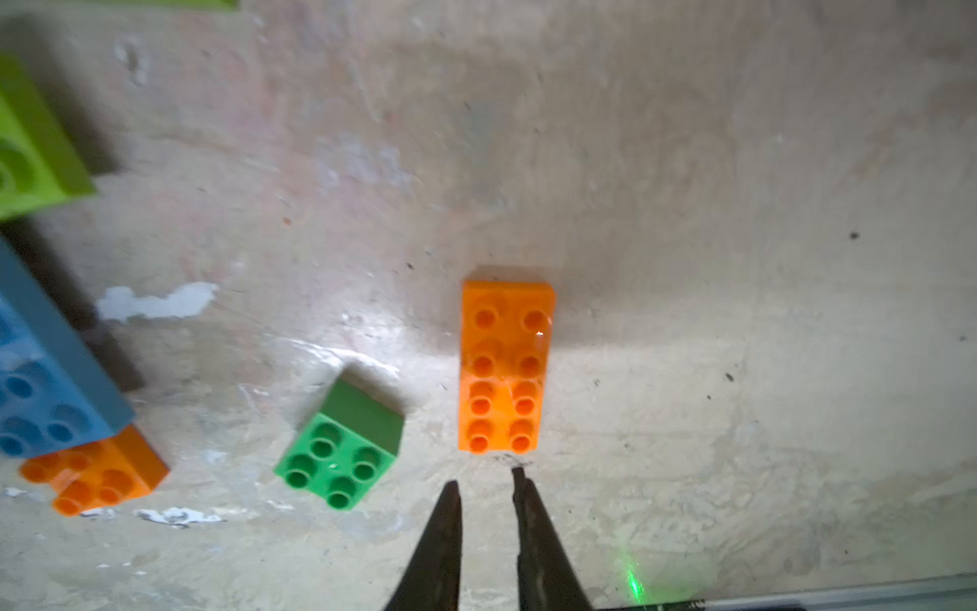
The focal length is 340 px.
If the end effector wanted to touch the orange brick at (507, 310), how should it shift along each of its own axes, in cm? Return JSON. Use signs: + is right and down and forward.
=> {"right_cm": 0.6, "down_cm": -3.4, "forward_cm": 4.0}
Give the straight-line distance between the green square brick at (341, 454) and the tool tip. Give it in cm. Return JSON.
=> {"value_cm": 5.8}
